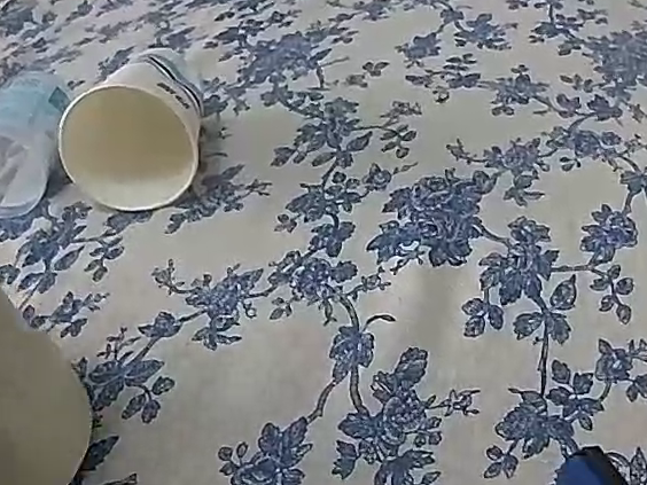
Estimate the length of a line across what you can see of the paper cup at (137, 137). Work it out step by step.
Physical size ≈ 7.2 cm
Edges: (99, 81), (179, 200)
Apparent size = √((179 - 99)² + (200 - 81)²) = 143 px
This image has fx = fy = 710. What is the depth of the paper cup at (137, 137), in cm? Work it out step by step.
Distance = focal length · physical size / apparent size = 710 · 7.2 / 143 = 35.7 cm
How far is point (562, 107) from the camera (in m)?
0.355
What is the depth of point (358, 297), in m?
0.281
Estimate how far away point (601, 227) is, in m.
0.280
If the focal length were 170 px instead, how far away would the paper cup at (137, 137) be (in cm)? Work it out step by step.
Distance = focal length · physical size / apparent size = 170 · 7.2 / 143 = 8.6 cm
